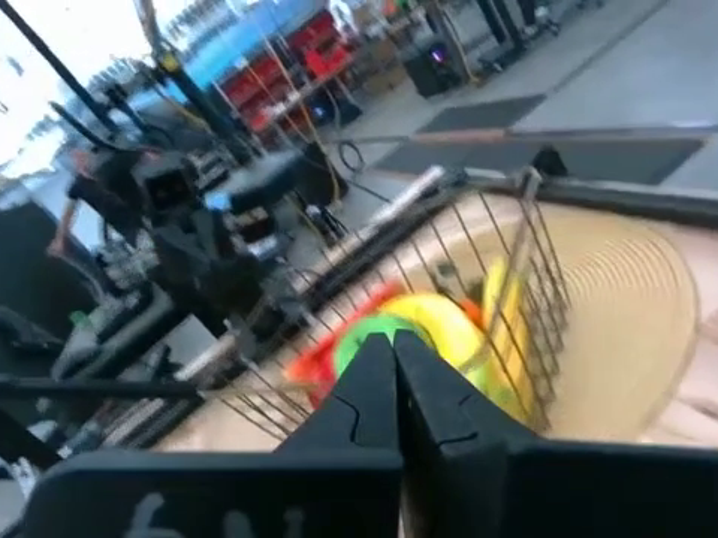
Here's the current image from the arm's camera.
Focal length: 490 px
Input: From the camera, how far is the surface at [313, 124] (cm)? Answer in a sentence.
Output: I'd say 388 cm.
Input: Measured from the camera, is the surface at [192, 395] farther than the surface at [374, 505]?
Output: Yes.
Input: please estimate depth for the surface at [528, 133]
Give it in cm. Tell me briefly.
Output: Close to 273 cm.
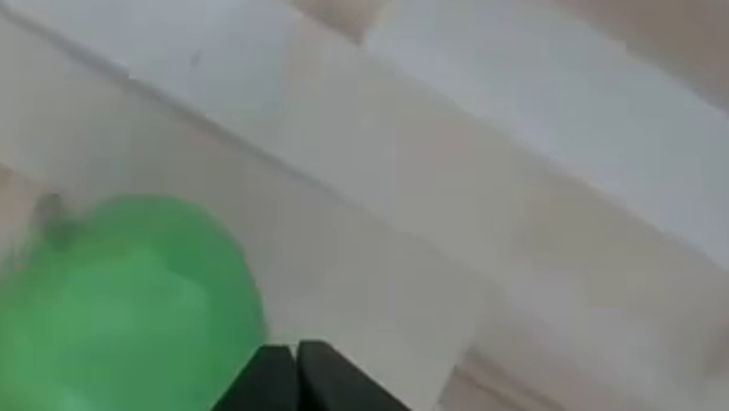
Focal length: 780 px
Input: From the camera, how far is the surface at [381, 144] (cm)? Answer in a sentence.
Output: I'd say 25 cm.
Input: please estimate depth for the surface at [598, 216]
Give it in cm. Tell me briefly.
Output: Close to 27 cm.
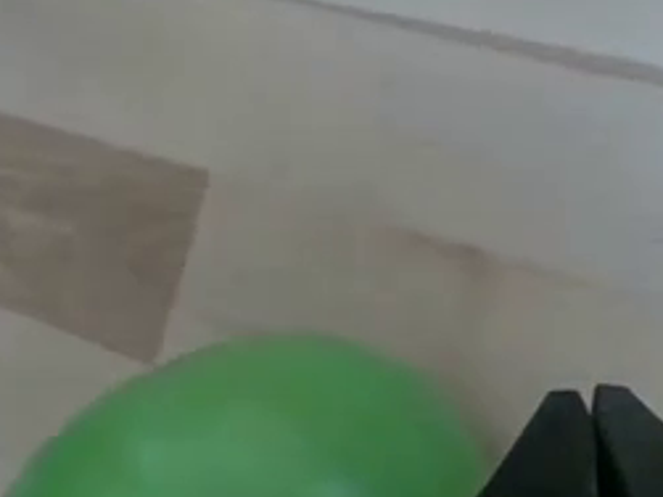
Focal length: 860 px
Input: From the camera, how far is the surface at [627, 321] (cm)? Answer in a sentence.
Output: I'd say 15 cm.
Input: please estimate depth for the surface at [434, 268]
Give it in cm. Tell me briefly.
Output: Close to 17 cm.
